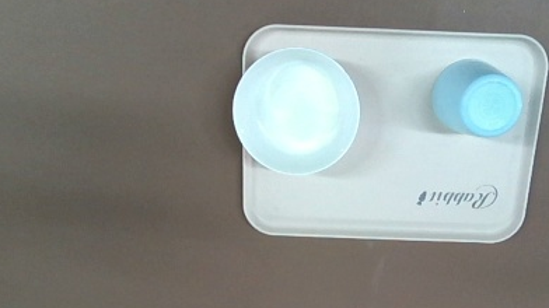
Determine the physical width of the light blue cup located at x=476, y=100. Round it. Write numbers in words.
Six centimetres

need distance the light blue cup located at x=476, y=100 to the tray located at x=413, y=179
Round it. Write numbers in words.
Fourteen centimetres

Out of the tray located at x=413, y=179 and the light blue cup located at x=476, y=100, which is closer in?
The light blue cup

